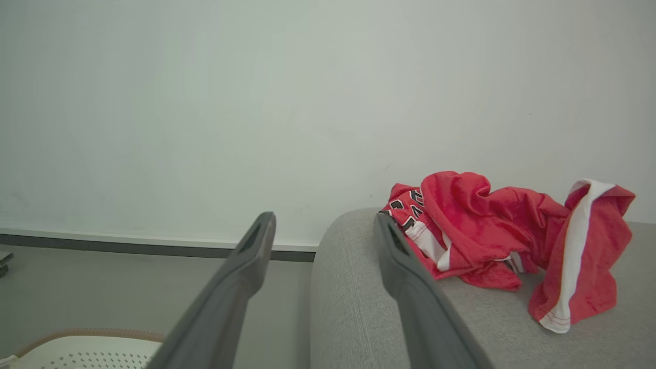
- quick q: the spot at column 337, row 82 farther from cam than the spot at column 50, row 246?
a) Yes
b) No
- b
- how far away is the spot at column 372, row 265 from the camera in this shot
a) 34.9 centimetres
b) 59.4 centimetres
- a
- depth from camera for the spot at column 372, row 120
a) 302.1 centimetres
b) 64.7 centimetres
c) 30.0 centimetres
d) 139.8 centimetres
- b
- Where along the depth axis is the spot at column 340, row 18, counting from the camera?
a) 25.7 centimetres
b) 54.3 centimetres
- b
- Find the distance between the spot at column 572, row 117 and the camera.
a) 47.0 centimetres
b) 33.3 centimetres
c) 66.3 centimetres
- c
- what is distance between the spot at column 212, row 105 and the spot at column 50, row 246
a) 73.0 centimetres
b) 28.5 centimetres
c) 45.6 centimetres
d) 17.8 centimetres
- a
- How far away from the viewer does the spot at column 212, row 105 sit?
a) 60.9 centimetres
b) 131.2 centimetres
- a
